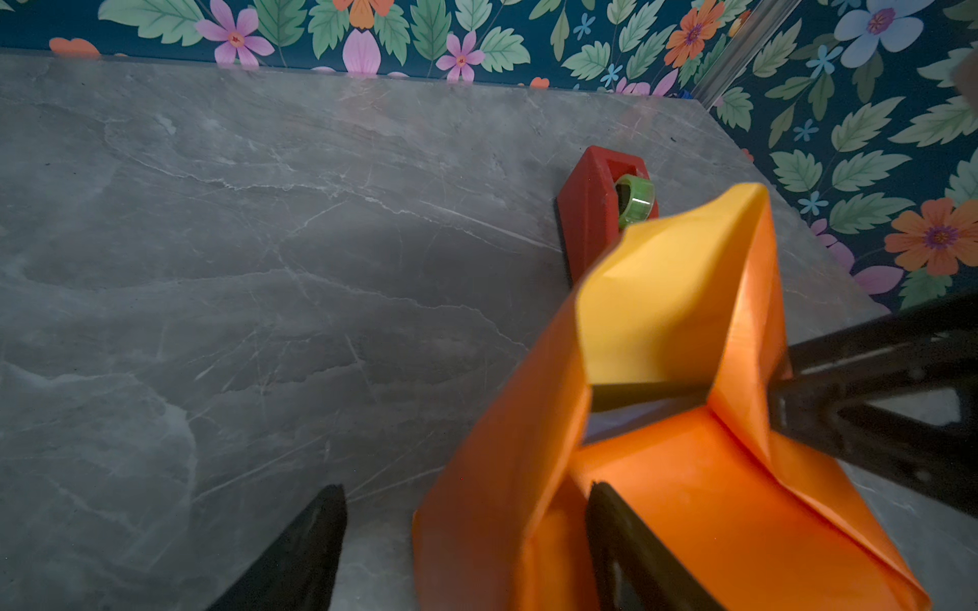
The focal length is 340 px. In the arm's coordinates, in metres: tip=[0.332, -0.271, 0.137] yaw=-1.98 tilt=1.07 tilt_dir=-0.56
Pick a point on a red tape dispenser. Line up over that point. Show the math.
Red tape dispenser: pixel (588, 212)
Spot straight below the gripper: (420, 521)
Offset right in the image ~ 0.125 m
Offset up in the image ~ 0.218 m
Image right, in the arm's axes = (cos(yaw), sin(yaw)) = (cos(-1.98), sin(-1.98)) = (-0.398, -0.917)
Image up, in the arm's axes = (-sin(yaw), cos(yaw)) = (0.917, -0.398)
Move = offset right * image right + offset up * image up = 0.125 * (-0.398, -0.917) + 0.218 * (0.917, -0.398) = (0.150, -0.201) m
Target = tip + move = (0.332, -0.271) + (0.150, -0.201) = (0.482, -0.472) m
Distance to move = sqrt(0.150**2 + (-0.201)**2) = 0.251 m
Lined up before the move (within 0.02 m)? 0.251 >= 0.02, so no
